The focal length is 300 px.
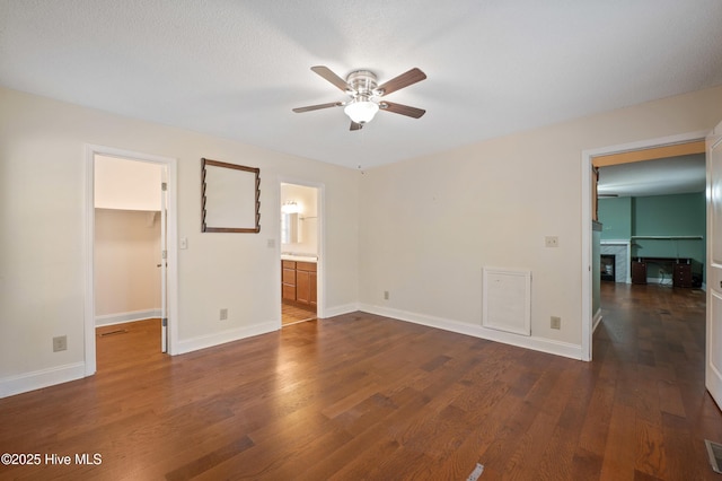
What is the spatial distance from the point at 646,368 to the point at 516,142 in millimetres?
2555

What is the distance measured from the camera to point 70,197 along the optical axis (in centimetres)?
262

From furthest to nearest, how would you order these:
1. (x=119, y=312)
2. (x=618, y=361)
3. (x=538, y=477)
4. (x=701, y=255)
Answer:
(x=701, y=255), (x=119, y=312), (x=618, y=361), (x=538, y=477)

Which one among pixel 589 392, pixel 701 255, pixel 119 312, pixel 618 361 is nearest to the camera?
pixel 589 392

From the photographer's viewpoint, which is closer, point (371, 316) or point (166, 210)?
point (166, 210)

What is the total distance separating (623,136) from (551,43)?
160cm

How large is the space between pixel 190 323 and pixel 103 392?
0.97 metres

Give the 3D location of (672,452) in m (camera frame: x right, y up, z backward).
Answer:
(1.78, -1.20, -1.71)

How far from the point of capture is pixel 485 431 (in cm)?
191

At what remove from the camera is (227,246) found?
11.8ft

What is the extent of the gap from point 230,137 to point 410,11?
264cm

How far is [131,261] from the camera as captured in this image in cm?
444

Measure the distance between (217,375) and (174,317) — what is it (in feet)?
3.06

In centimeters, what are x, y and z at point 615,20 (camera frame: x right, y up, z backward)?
(140, 121, -165)

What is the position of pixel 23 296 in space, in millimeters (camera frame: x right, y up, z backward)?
(-2730, -451, -2430)

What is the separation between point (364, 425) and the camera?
77.8 inches

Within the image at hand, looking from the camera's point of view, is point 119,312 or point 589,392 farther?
point 119,312

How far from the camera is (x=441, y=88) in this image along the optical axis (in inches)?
93.8

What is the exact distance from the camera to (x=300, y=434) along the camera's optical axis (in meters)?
1.88

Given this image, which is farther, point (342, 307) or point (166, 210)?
point (342, 307)

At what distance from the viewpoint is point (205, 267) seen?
3.44 meters

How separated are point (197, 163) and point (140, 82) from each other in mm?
1144

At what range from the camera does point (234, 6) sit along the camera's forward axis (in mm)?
1562
